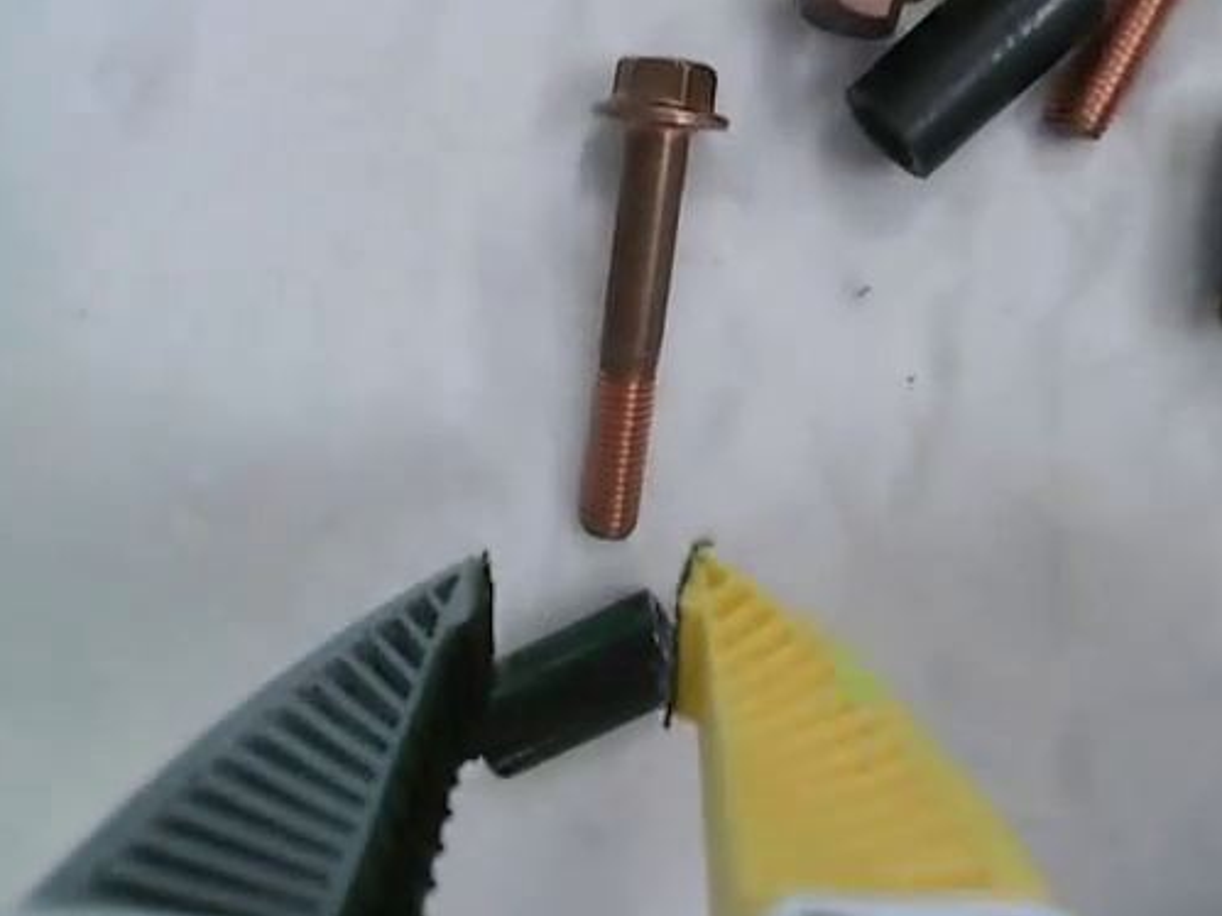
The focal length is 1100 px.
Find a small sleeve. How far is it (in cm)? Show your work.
Position in the image: (576, 682)
Endpoints: (552, 631), (597, 737)
Apparent span = sqrt((597 - 552)^2 + (737 - 631)^2) = 115 px
Physical span: about 1.8 cm
Distance from the camera = focal length * physical span / apparent span = 1100 * 1.8 / 115 = 17.2 cm
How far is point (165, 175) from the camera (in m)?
0.181
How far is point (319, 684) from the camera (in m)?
0.101
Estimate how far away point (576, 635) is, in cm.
17.0
